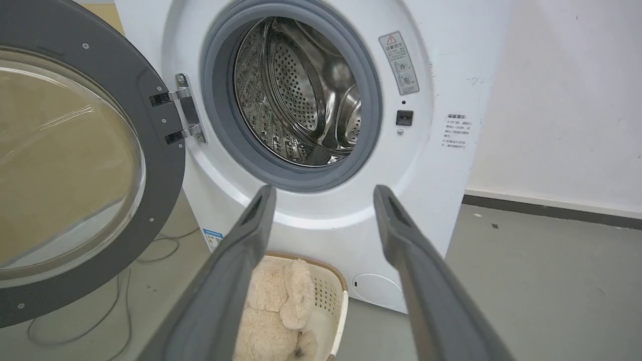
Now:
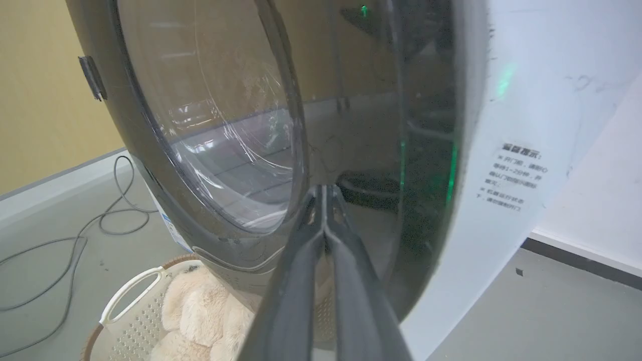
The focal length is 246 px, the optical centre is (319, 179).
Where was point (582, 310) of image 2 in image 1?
[549, 245]
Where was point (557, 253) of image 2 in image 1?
[520, 207]
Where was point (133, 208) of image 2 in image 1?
[163, 237]
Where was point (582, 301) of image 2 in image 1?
[547, 238]
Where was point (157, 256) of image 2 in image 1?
hidden
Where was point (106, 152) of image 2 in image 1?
hidden
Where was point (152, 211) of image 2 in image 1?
[183, 236]
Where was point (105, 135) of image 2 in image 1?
hidden
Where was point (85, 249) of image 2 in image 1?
[129, 279]
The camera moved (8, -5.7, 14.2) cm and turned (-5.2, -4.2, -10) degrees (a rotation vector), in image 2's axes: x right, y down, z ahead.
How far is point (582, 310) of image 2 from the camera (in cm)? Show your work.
Same point in image 1: (549, 245)
Lens distortion: too large to triangulate
Depth by eye ≈ 56.9 cm
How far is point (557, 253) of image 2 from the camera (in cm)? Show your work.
Same point in image 1: (520, 207)
Lens distortion: too large to triangulate
Depth by eye ≈ 65.7 cm
